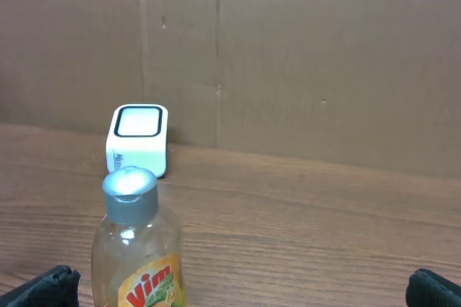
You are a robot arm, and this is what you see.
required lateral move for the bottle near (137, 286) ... left
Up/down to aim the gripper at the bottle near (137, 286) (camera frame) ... down
